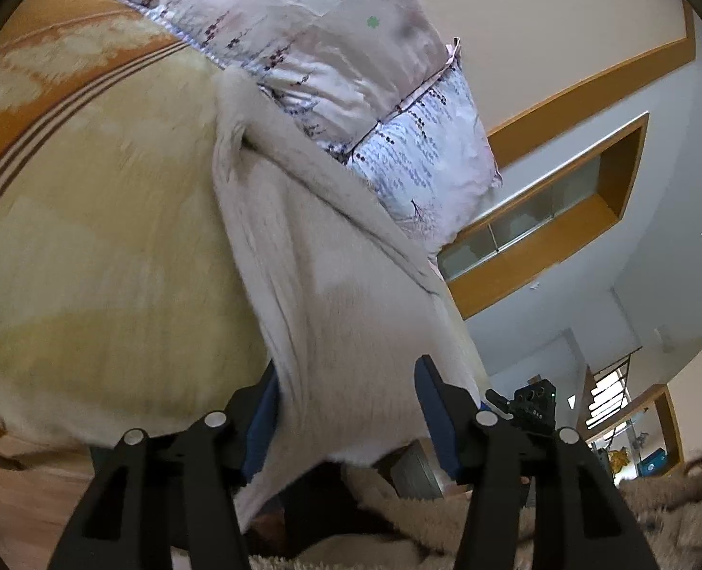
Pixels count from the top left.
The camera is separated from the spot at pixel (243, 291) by 138 millimeters.
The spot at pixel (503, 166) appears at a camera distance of 821 millimeters.
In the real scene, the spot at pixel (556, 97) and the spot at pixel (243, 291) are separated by 1004 millimeters, point to point.
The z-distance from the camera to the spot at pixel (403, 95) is 473 millimeters.
